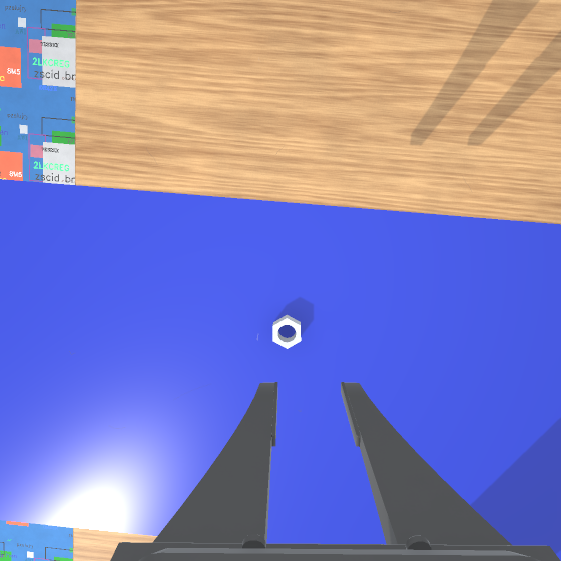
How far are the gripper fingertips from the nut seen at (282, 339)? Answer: 3.4 inches
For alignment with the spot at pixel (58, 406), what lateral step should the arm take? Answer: Left: 7.3 inches
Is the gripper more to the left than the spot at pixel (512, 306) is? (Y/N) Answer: Y
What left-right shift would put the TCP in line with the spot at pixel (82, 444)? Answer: Left: 6.6 inches
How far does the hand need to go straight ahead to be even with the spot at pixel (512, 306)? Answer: 3.6 inches
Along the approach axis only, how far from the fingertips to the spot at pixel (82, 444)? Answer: 3.3 inches
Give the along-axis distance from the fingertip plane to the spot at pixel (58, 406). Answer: 3.5 inches
